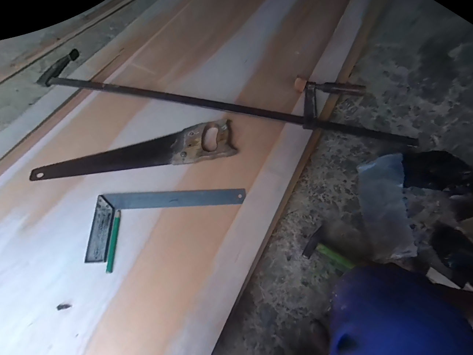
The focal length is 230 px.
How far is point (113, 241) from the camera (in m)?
0.51
